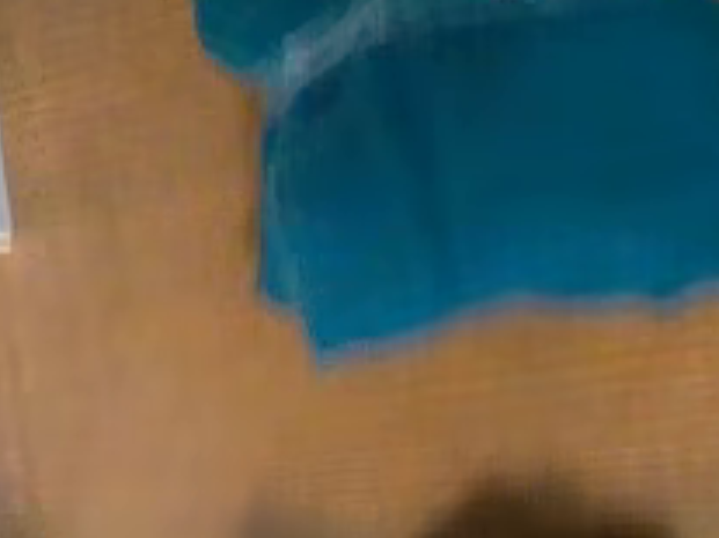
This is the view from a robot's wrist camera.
In the real scene, the spot at pixel x=467, y=67 and the spot at pixel x=463, y=466 are separated by 0.122 metres, point to point.
The distance between the lens and the spot at pixel x=533, y=376 is 0.319 metres.
The picture puts the spot at pixel x=439, y=439 at a depth of 0.329 metres.
The spot at pixel x=620, y=116 lies at a distance from the spot at pixel x=359, y=36 of about 0.065 metres.
As the crow flies, the spot at pixel x=519, y=480 to the spot at pixel x=533, y=376 is 0.029 metres.
For the spot at pixel x=519, y=480 versus the spot at pixel x=467, y=67, closer to the camera is the spot at pixel x=467, y=67.
Looking through the camera, the spot at pixel x=620, y=116 is about 0.256 metres away.
In terms of distance to the camera, between the spot at pixel x=463, y=466 and the spot at pixel x=359, y=36 the larger belongs to the spot at pixel x=463, y=466.
